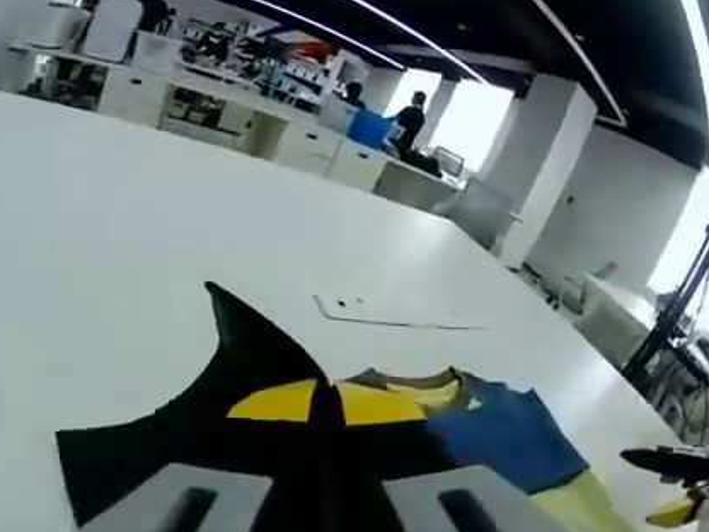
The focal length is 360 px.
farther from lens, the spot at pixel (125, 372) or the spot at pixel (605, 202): the spot at pixel (605, 202)
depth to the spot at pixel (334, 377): 32.2 cm
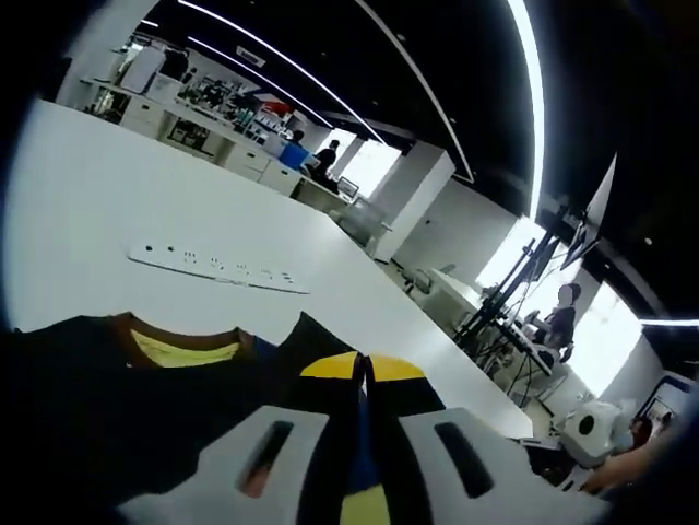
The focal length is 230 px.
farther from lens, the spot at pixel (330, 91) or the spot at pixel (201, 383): the spot at pixel (330, 91)
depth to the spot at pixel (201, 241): 29.1 cm
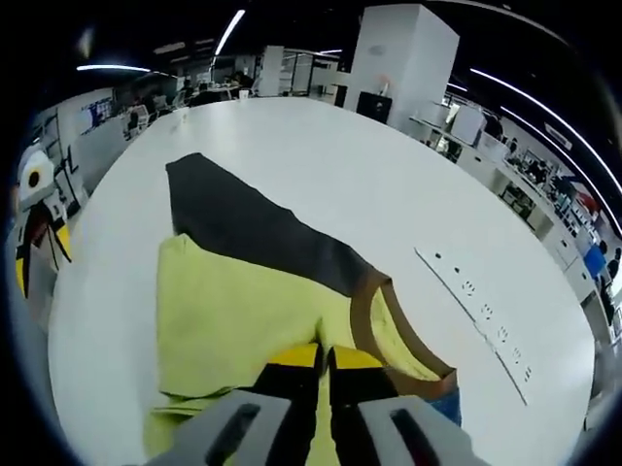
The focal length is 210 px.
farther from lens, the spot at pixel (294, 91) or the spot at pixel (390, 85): the spot at pixel (294, 91)
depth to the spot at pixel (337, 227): 26.0 cm
